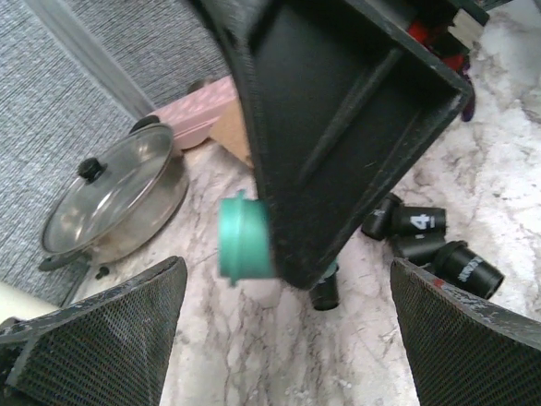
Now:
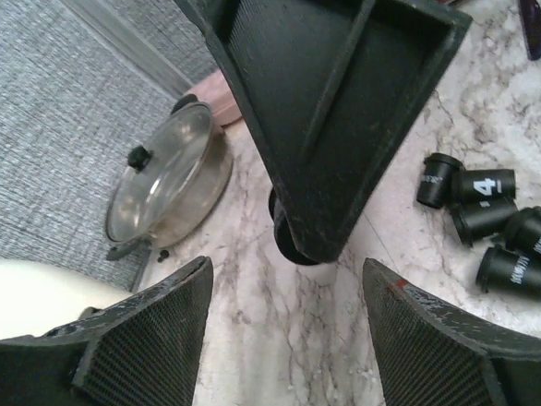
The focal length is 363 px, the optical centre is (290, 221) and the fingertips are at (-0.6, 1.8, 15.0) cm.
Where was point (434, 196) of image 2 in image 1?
[376, 227]
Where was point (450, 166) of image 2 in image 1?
[391, 201]
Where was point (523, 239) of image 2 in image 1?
[450, 268]
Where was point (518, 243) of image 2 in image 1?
[445, 271]
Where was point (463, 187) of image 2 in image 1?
[402, 221]
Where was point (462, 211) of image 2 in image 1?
[400, 242]
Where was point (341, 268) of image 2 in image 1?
[285, 292]
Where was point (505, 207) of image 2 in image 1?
[436, 240]
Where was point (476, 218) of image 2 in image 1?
[412, 249]
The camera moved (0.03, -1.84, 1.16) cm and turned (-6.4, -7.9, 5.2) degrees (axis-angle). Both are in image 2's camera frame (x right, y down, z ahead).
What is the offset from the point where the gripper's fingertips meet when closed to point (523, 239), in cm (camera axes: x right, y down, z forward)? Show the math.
Same point in image 1: (450, 268)
Lens distortion: small
Without the rotation = (450, 268) rotated by (6.4, 7.9, -5.2) degrees = (515, 211)
Shift in y = 211 − 239 = -28 px
Pixels from centre = 211 − 221 = -10 px
Depth = (focal length × move down − pixels from centre × move ahead) / shift = (363 × (-1.84) − (-10) × 1.16) / (-28) = (-667.92 − (-11.6)) / (-28) = -656.32 / (-28) = 23.4 cm
Right of the camera ≈ 15.2 cm
Down from the camera ≈ 1.1 cm
From the fingertips = (right, down, depth) − fingertips = (15.2, 1.1, 23.4) − (-0.6, 1.8, 15.0) = (15.8, -0.7, 8.4) cm
Between the fingers? no
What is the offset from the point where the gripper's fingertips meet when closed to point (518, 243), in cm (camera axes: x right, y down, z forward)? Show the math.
Same point in image 1: (445, 271)
Lens distortion: small
Without the rotation = (445, 271) rotated by (6.4, 7.9, -5.2) degrees = (509, 215)
Shift in y = 215 − 243 = -28 px
Pixels from centre = 215 − 221 = -6 px
Depth = (focal length × move down − pixels from centre × move ahead) / shift = (363 × (-1.84) − (-6) × 1.16) / (-28) = (-667.92 − (-6.96)) / (-28) = -660.96 / (-28) = 23.6 cm
Right of the camera ≈ 15.0 cm
Down from the camera ≈ 1.4 cm
From the fingertips = (right, down, depth) − fingertips = (15.0, 1.4, 23.6) − (-0.6, 1.8, 15.0) = (15.6, -0.4, 8.6) cm
Between the fingers? no
